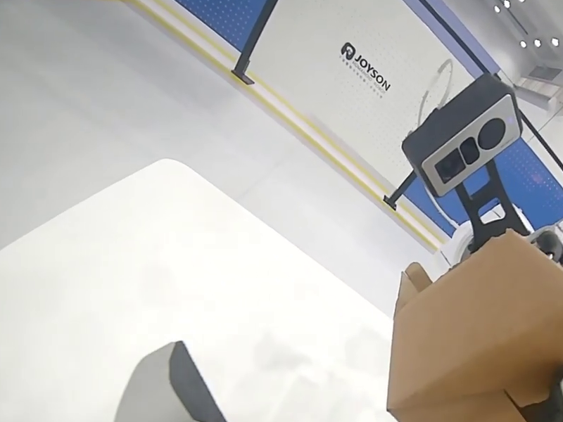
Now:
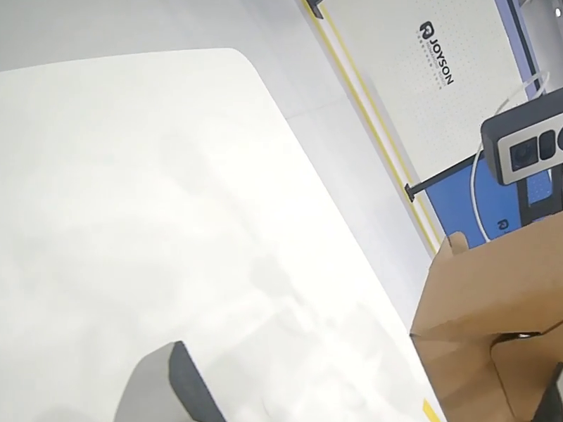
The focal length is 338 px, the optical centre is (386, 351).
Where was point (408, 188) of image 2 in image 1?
[387, 199]
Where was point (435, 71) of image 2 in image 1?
[370, 84]
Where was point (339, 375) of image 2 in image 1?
[361, 406]
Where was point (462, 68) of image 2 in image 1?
[394, 70]
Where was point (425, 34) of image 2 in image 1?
[348, 55]
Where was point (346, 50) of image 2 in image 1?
[286, 101]
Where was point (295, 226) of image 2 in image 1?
[276, 288]
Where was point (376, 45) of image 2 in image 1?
[310, 85]
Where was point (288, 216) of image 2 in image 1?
[266, 283]
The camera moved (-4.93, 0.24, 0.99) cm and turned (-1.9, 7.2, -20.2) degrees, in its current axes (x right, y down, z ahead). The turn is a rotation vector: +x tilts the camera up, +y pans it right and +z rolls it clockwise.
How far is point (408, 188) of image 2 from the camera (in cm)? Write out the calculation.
Match in image 1: (387, 199)
Lens distortion: small
With the camera's turn undone = (387, 199) rotated by (1.9, -7.2, 20.2) degrees = (400, 188)
Shift in x = 400 - 408 = -8 px, too small to triangulate
Estimated depth ≈ 281.7 cm
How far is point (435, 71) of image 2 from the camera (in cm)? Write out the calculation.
Match in image 1: (370, 84)
Lens distortion: too large to triangulate
Estimated depth ≈ 228.5 cm
